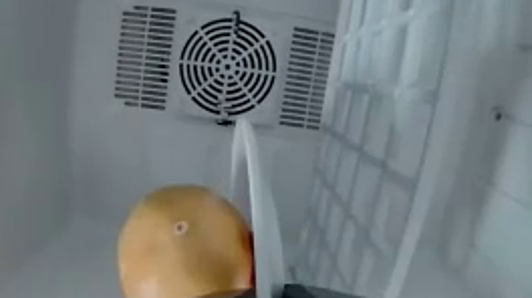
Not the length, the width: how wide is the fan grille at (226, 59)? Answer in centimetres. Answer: About 8.2 centimetres
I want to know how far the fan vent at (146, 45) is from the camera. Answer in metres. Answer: About 0.241 metres
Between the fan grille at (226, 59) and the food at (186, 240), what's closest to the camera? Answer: The food
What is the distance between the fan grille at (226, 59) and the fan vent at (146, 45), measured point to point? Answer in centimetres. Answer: About 7.2 centimetres
